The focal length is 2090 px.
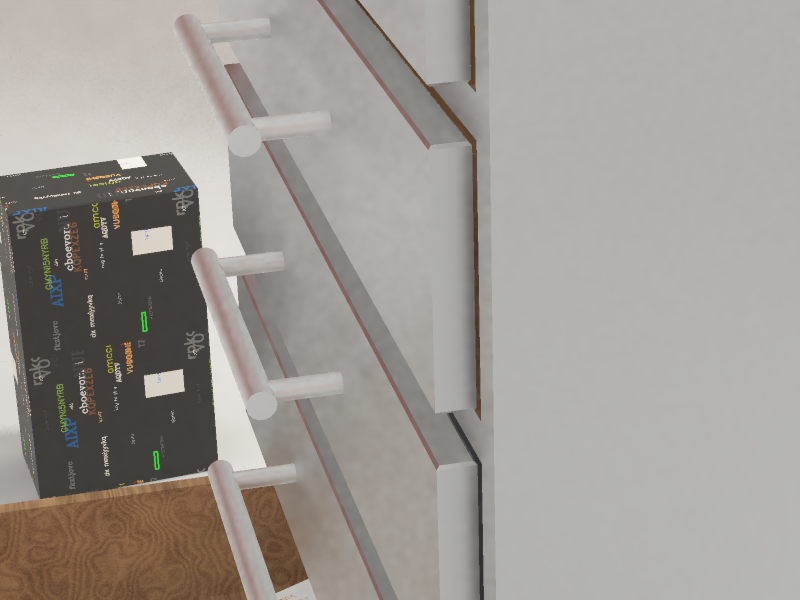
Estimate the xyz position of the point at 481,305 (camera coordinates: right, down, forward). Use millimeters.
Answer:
(22, 1, 564)

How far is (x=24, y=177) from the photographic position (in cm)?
114.5

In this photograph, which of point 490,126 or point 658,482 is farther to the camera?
point 658,482

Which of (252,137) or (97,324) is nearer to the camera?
(252,137)

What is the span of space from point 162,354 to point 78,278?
6.7 centimetres

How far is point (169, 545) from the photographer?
1023mm

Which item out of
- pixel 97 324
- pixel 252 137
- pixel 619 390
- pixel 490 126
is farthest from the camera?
pixel 97 324

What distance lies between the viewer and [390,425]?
652 millimetres

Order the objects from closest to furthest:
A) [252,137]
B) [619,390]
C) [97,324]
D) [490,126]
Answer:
[490,126] < [619,390] < [252,137] < [97,324]

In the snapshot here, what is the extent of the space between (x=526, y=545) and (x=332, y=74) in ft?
0.585

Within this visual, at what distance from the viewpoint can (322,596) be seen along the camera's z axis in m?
0.839

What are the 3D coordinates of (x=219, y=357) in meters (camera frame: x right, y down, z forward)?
(-0.115, 0.037, 1.330)

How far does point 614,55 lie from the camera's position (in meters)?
0.533

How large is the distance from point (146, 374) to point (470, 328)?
602 mm

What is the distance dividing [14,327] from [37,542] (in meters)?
0.181

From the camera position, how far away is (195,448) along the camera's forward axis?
1.183m

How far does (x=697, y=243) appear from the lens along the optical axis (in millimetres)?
560

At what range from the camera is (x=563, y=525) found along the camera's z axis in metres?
0.585

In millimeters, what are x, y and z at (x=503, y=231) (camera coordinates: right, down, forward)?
(27, -18, 545)

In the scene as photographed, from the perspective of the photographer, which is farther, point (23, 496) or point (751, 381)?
point (23, 496)

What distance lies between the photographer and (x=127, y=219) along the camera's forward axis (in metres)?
1.117

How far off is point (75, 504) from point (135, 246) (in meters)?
0.177

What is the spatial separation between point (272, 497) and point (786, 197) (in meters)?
0.509
